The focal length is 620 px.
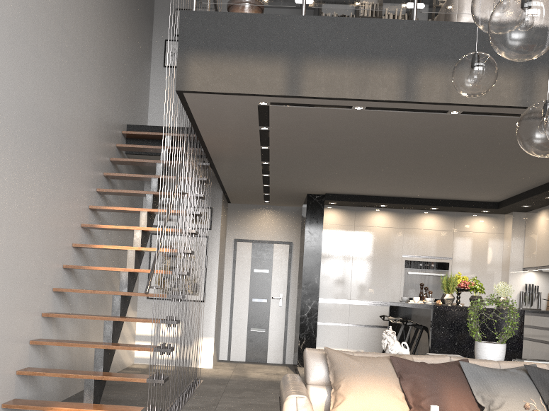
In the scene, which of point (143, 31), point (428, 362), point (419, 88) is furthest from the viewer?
point (143, 31)

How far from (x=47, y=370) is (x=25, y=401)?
321mm

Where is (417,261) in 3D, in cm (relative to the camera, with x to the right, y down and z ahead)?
(214, 84, 933)

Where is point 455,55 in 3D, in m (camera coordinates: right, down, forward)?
(1.33, -1.08, 4.82)

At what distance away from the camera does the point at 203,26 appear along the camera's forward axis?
4.84 meters

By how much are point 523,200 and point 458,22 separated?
3.99 meters

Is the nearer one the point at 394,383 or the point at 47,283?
the point at 394,383

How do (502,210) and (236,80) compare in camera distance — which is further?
(502,210)

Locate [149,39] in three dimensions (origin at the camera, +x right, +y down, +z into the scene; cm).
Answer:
(-183, -240, 941)

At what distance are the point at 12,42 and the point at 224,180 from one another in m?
4.02

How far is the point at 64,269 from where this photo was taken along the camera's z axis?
229 inches

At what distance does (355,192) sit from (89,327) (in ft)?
13.5

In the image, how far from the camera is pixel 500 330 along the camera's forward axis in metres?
6.10

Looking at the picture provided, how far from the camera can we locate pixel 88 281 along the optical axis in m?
6.62

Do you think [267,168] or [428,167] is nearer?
[428,167]

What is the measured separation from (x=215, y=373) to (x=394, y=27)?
211 inches

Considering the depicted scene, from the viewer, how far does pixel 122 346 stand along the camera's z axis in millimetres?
4960

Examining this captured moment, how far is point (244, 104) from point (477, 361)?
260cm

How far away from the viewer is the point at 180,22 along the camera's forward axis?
4.84 m

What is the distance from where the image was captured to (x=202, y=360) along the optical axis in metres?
8.98

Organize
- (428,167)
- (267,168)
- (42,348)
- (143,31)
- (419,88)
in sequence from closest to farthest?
(419,88) < (42,348) < (428,167) < (267,168) < (143,31)

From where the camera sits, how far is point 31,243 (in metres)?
5.01

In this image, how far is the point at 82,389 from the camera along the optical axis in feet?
21.1
